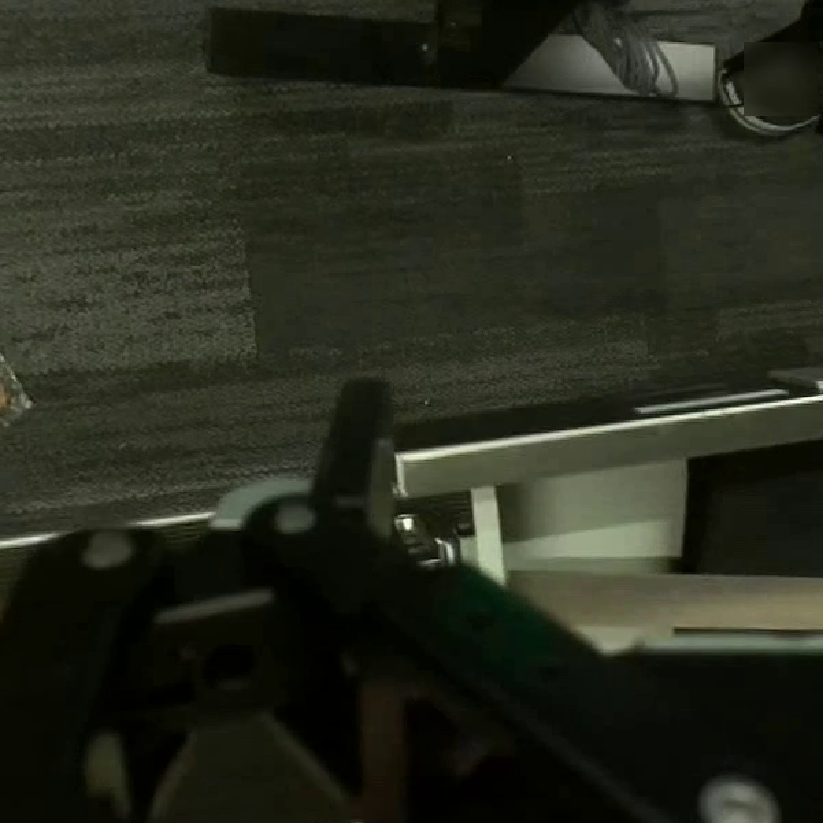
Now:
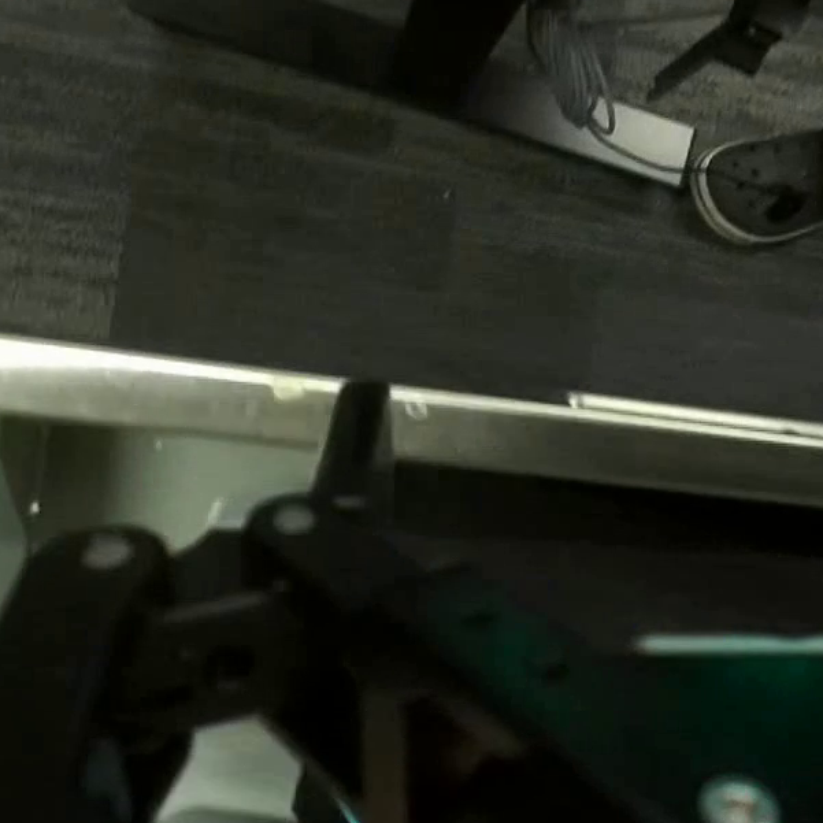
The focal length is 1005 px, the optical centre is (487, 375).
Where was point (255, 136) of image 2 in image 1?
[334, 148]
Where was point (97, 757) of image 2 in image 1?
on the gripper
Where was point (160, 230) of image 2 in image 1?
[277, 252]
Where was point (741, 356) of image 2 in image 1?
[795, 234]
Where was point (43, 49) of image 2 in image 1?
[136, 120]
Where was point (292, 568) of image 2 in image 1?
on the gripper
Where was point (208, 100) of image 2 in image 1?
[286, 127]
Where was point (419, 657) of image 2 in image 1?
on the gripper
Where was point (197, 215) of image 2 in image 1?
[304, 231]
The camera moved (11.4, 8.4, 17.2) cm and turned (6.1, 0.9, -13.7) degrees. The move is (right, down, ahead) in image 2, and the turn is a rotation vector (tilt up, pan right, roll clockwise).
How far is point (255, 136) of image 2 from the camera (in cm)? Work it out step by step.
In image 1: (334, 148)
Lens distortion: small
Without the rotation = (334, 148) rotated by (-6.1, -0.9, 13.7) degrees = (366, 226)
Disparity in x = 366 - 255 = 111 px
Pixels from centre = 366 - 487 = -121 px
Depth = (focal length × move right - pixels from centre × move ahead) / disparity = (1005 × 11.4 - (-121) × 17.2) / 111 = (11457 - (-2081.2)) / 111 = 13538.2 / 111 = 122.0 cm
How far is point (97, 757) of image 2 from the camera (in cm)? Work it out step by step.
In image 1: it moves with the camera, so can't triangulate
Depth by eye ≈ 8.0 cm
